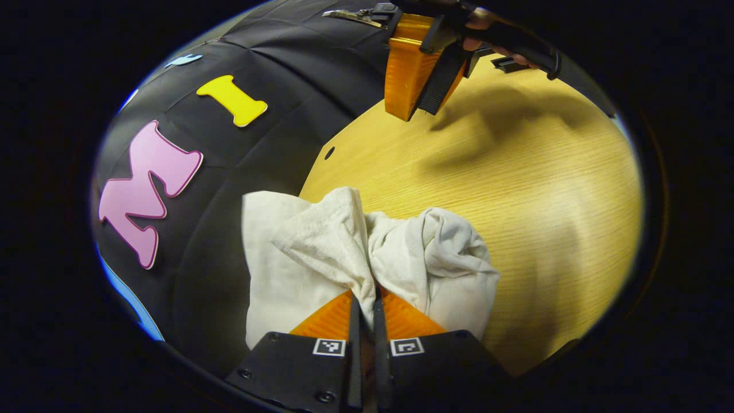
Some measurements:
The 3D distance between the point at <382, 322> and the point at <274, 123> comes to 66.5 centimetres.
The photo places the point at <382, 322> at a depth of 8.3 centimetres.
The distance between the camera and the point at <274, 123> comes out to 50.3 centimetres.
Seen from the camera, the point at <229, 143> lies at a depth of 37.7 centimetres.
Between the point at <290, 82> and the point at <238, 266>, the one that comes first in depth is the point at <238, 266>.
